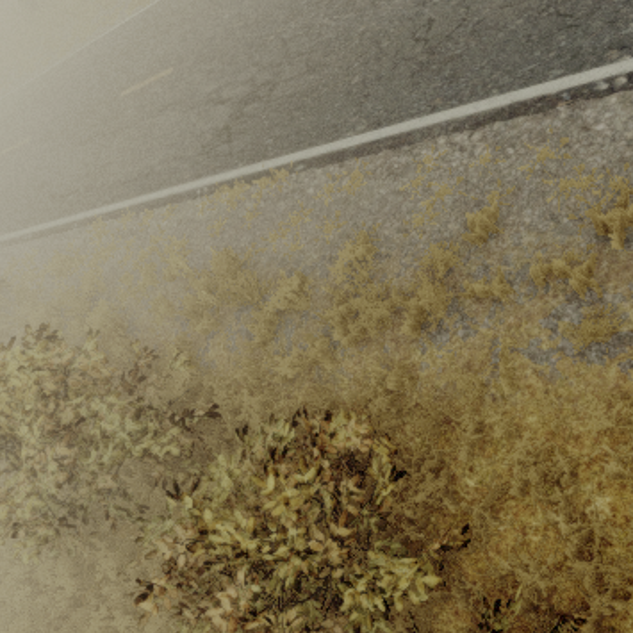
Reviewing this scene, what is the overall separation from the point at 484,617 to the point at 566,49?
6595mm

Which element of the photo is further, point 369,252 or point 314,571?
point 369,252

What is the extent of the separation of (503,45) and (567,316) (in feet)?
13.4

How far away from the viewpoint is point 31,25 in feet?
83.6

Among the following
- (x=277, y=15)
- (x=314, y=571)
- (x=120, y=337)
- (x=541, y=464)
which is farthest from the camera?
(x=277, y=15)

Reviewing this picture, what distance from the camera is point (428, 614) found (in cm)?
586

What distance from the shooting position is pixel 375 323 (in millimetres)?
7107

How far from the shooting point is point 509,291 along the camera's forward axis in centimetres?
649

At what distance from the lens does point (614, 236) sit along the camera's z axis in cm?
576

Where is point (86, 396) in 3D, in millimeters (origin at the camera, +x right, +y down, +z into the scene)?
(-3059, 1070, 7675)

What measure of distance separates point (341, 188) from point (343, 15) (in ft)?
12.0

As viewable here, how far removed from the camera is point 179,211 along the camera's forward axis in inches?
460

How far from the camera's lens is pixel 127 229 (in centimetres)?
1280

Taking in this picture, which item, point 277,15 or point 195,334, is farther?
point 277,15

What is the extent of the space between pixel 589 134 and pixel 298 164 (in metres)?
4.66

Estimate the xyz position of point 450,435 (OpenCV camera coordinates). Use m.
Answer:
(1.54, 1.37, 6.53)

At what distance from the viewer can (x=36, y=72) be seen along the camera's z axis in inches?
875

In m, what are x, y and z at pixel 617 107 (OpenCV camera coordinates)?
(3.51, -2.42, 6.56)

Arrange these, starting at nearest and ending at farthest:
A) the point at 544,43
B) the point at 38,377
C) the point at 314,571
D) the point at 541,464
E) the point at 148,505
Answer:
the point at 314,571 → the point at 541,464 → the point at 544,43 → the point at 38,377 → the point at 148,505

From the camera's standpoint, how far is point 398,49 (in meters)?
9.04

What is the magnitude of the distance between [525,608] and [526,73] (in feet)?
20.6

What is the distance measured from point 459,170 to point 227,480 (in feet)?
16.6
